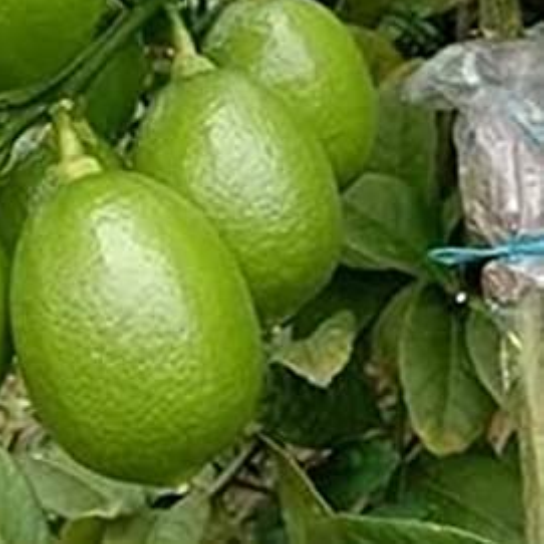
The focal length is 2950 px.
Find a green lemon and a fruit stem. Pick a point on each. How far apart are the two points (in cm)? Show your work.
Green lemon: at (133, 328), depth ≈ 68.4 cm
Fruit stem: at (183, 47), depth ≈ 74.2 cm
Difference across the image ≈ 6.7 cm
Depth difference = 74.2 - 68.4 = 5.8 cm
Distance = √(difference across the image² + depth difference²) = √(6.7² + 5.8²) = 8.9 cm
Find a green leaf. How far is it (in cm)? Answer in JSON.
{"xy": [440, 376], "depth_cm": 93.3}
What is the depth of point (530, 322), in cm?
78.8
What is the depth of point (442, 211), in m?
0.959
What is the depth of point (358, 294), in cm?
98.9
